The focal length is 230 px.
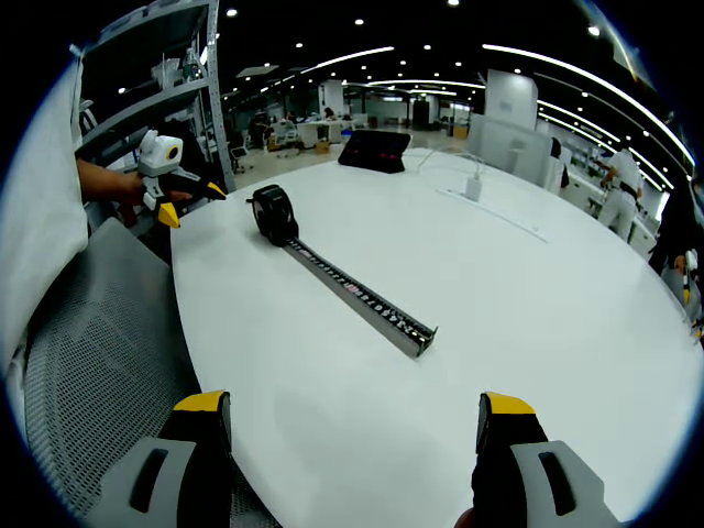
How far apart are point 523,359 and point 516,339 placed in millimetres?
24

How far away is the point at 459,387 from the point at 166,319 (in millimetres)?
370

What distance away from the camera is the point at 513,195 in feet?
1.53

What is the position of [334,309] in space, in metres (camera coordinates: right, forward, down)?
(-0.020, 0.235, 0.031)

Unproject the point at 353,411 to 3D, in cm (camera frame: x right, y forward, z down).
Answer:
(-0.1, 15.9, 10.2)

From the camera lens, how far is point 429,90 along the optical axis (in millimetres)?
4094

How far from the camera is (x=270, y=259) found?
32.5cm

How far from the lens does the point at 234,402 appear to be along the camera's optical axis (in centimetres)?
16.1

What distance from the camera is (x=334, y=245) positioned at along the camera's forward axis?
0.33 metres

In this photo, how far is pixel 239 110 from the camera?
403.2cm

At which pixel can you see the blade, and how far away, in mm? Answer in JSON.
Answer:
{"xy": [358, 295], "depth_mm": 243}

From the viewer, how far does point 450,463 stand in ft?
0.39

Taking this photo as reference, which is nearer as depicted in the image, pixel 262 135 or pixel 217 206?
pixel 217 206

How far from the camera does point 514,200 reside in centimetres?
44.1

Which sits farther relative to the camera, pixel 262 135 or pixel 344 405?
pixel 262 135

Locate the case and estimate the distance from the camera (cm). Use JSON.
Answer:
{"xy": [272, 212], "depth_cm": 32.0}

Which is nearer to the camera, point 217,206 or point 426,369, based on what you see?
point 426,369

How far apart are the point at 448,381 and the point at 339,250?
0.22 meters

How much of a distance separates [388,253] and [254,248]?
0.22 metres
